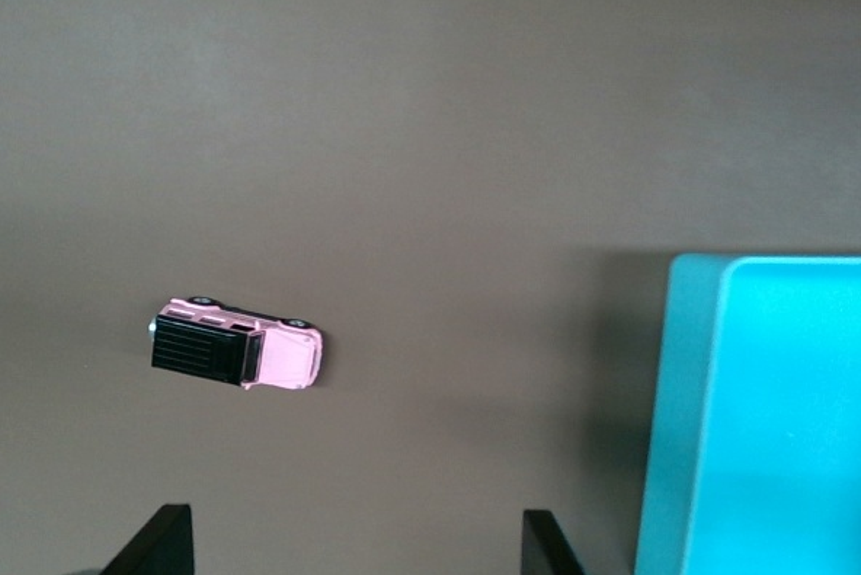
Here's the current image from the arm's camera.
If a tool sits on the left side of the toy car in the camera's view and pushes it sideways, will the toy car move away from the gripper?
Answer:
No.
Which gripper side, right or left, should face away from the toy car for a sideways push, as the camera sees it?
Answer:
Right.
